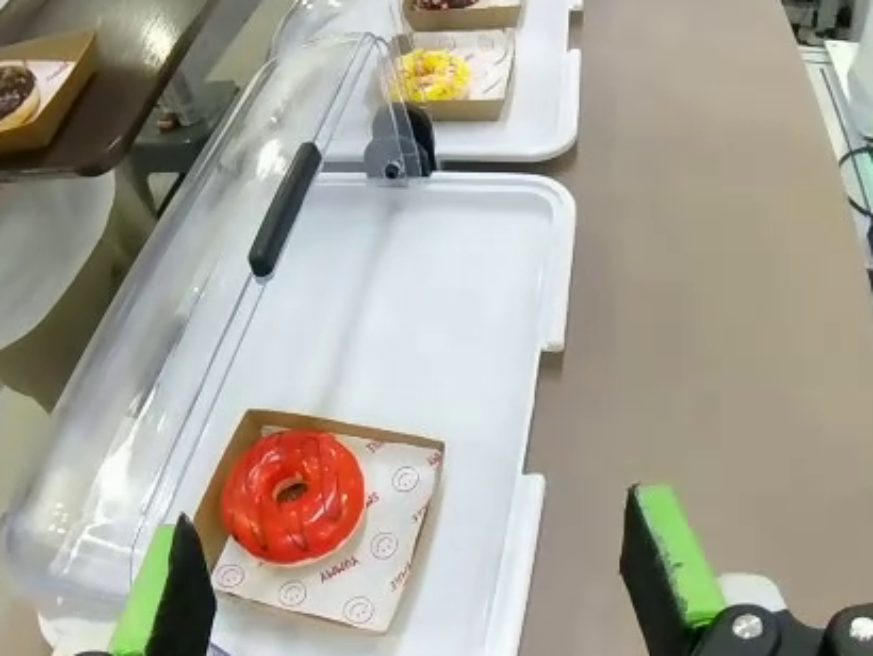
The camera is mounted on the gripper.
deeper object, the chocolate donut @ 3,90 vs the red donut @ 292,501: The chocolate donut
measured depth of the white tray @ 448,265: 61.4 centimeters
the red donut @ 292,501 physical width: 9.0 centimeters
